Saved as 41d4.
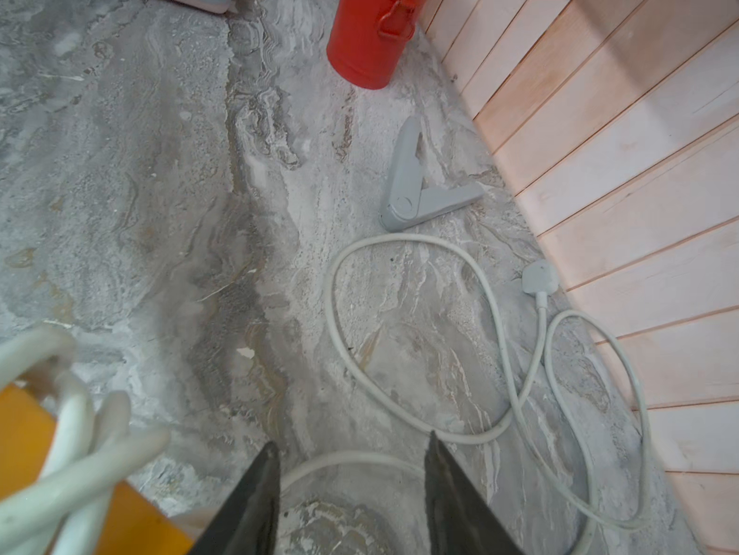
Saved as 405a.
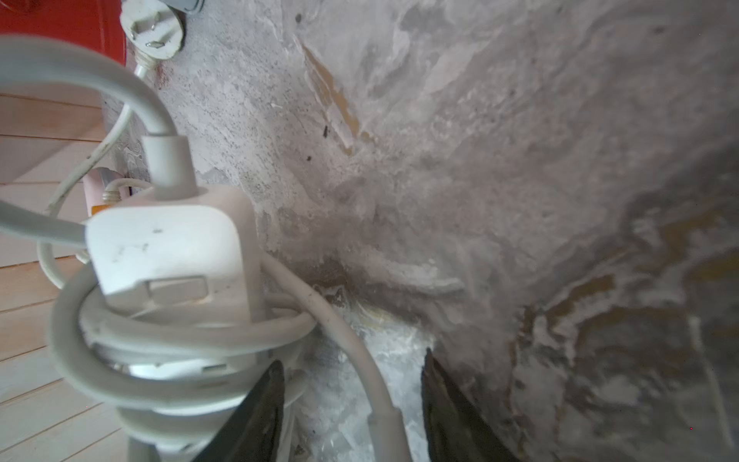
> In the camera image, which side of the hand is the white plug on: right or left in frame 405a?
left
